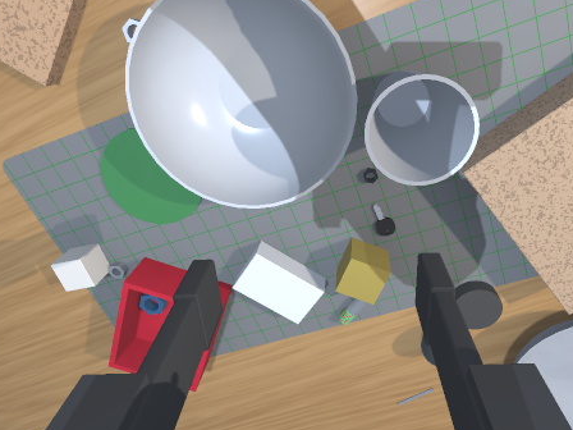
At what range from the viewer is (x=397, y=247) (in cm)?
42.7

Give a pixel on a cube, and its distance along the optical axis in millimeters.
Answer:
(362, 270), 397 millimeters

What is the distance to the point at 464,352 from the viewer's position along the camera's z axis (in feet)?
0.376

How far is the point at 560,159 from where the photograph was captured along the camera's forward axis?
31.8 centimetres

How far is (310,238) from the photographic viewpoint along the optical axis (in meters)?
0.437

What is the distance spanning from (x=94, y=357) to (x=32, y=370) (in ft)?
0.305

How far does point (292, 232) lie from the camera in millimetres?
437

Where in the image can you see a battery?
[352,311]

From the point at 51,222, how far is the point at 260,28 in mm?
309

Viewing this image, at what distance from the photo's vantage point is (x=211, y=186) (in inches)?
14.57

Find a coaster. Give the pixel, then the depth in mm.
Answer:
(143, 182), 432 mm

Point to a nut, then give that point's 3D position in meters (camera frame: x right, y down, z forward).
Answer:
(370, 179), at (0.082, -0.034, 0.394)

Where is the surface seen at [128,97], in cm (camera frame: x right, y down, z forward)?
(-12.0, -9.0, 33.0)

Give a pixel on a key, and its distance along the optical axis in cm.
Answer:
(384,223), 41.3 cm

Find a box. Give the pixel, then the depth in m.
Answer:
(280,283), 0.435 m

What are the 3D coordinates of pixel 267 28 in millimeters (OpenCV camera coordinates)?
(-15, -156, 344)

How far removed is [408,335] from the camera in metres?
0.478

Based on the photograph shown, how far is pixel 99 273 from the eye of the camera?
0.471 metres

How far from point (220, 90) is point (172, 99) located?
4.3cm
